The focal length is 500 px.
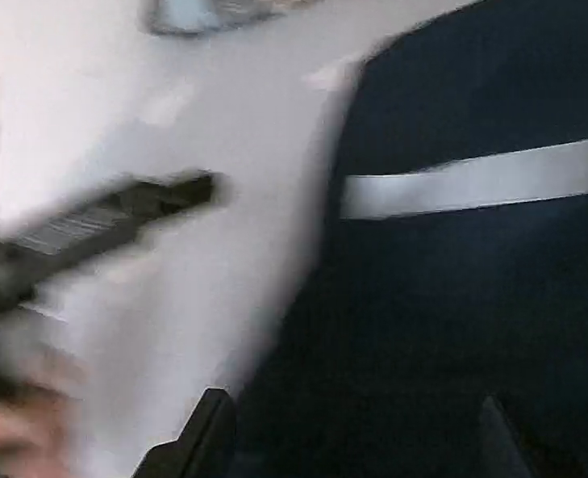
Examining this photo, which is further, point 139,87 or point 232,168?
point 139,87

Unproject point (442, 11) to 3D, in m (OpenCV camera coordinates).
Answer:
(0.151, -0.245, 0.472)

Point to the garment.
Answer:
(527, 76)

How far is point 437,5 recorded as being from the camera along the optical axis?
1.598ft

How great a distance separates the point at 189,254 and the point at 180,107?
35.8 cm

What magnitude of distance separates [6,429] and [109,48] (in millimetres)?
949

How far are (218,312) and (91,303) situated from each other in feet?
0.677

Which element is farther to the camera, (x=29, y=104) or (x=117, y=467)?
(x=29, y=104)

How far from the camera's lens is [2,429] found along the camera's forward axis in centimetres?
17.6

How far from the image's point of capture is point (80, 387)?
16.05 inches

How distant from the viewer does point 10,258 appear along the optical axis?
0.571 ft

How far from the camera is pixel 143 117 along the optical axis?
0.795 meters

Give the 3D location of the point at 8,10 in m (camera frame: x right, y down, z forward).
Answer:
(-0.584, -0.457, 0.799)

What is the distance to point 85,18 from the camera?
0.906 meters

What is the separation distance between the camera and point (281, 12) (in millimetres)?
759

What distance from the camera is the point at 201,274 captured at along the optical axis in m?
0.395

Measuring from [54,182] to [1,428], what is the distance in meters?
0.829
